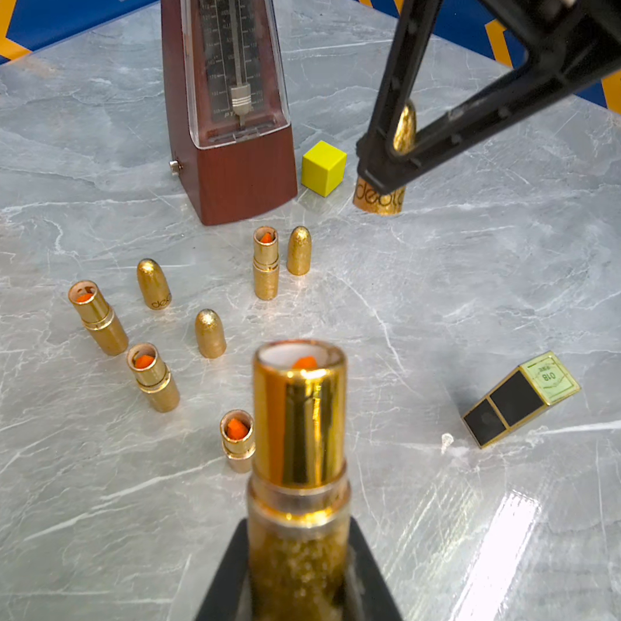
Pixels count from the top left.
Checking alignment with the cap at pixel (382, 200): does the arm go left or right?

Right for the cap at pixel (382, 200).

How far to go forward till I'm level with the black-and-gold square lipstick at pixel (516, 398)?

It's 10.9cm.

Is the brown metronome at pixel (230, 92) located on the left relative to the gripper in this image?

Yes

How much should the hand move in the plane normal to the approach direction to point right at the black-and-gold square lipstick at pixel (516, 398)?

Move 11.8cm to the right and 4.7cm down.

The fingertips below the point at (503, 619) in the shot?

No.

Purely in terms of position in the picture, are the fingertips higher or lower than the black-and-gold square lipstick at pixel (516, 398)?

The fingertips are lower in the picture.

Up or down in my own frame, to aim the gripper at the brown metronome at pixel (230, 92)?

The gripper should go up.

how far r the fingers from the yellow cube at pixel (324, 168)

Something like 30.3cm.

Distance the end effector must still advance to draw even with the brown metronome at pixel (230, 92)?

Estimated 25.3cm.

